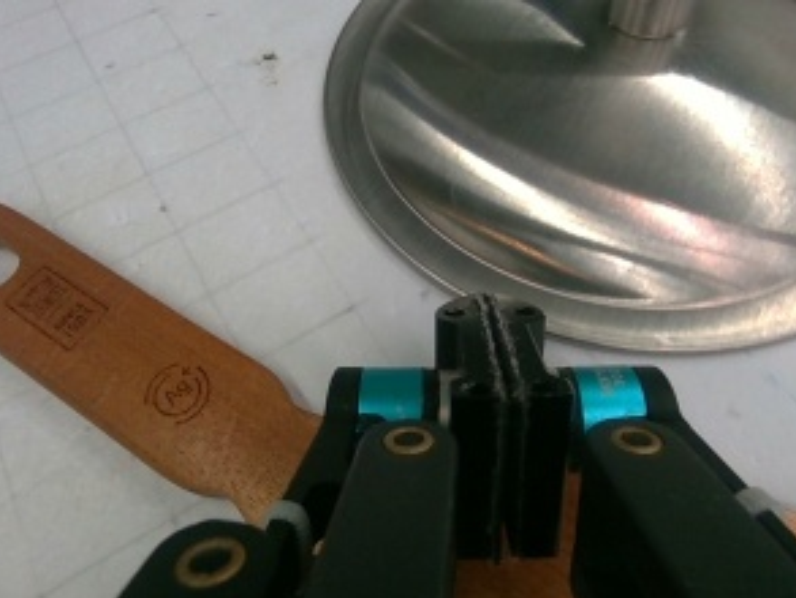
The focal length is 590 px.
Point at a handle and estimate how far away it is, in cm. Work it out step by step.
Location: (172, 392)
Edge pixels: (73, 402), (143, 292)
Apparent size = √((143 − 73)² + (402 − 292)²) = 130 px
Real size ≈ 2.4 cm
Distance = focal length × real size ÷ apparent size = 590 × 2.4 ÷ 130 = 10.9 cm
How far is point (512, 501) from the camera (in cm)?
7.4
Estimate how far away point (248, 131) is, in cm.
14.5
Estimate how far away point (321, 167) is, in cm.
13.9
